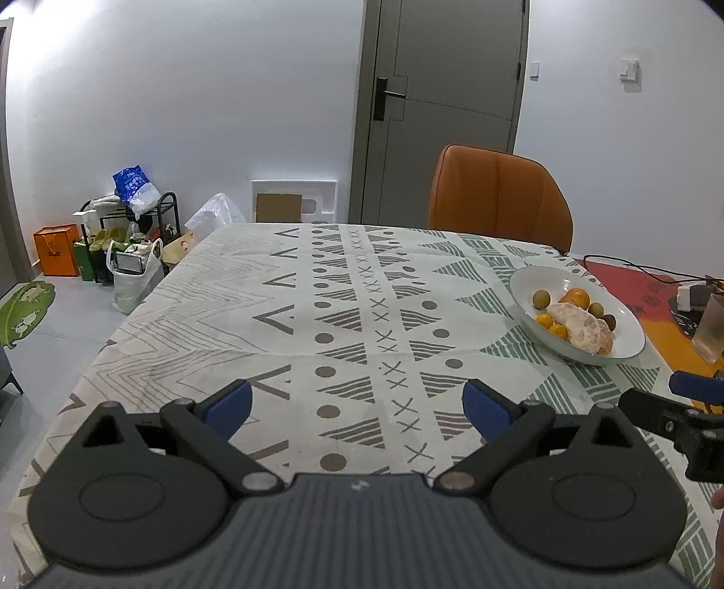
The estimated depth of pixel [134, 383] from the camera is 25.0 centimeters.
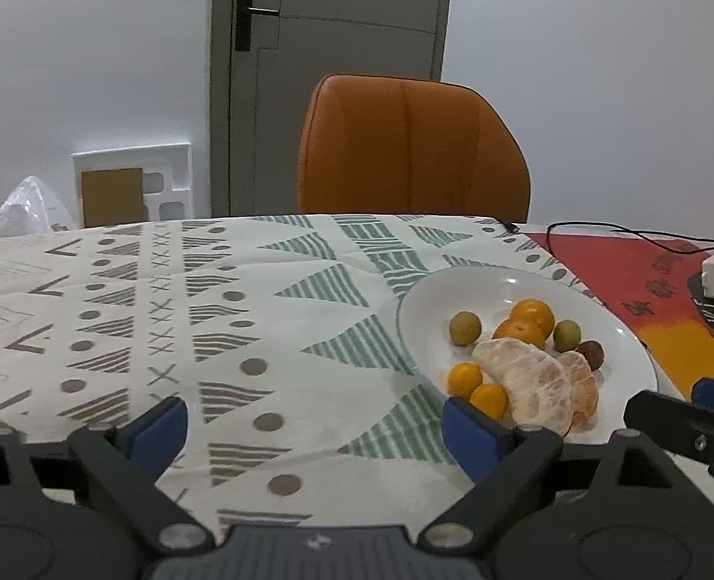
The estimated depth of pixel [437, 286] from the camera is 36.6 centimeters.
